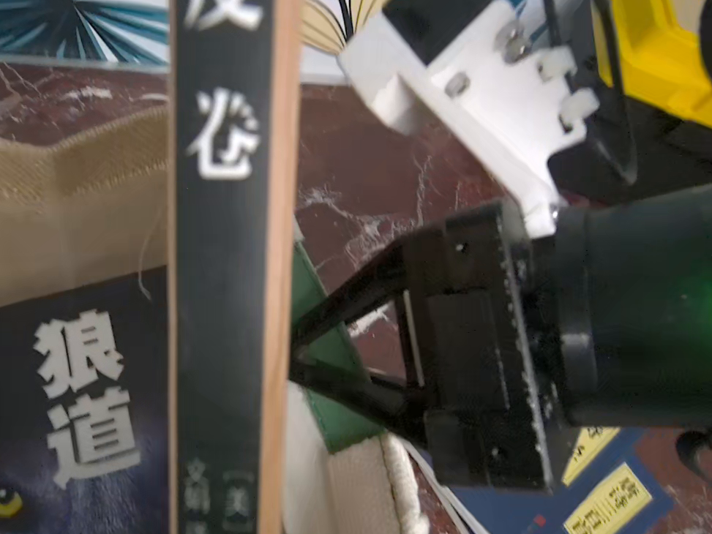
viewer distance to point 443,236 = 0.150 m
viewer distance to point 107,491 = 0.230 m
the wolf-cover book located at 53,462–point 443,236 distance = 0.225 m
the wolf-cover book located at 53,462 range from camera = 0.227 m
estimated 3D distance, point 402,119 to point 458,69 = 0.022 m
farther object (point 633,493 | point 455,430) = point 633,493
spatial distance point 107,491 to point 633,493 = 0.445 m
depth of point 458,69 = 0.171 m
